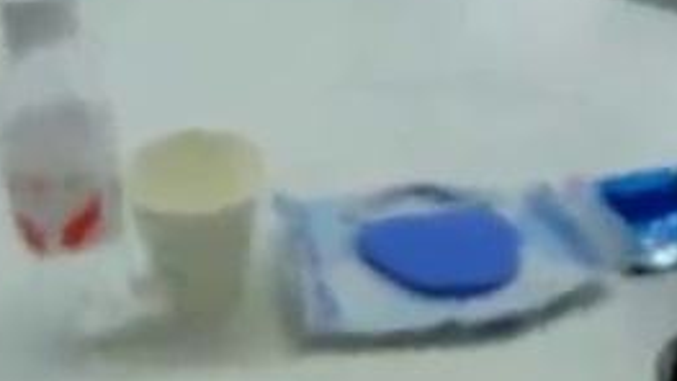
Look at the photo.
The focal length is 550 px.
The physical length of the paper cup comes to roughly 9 cm.
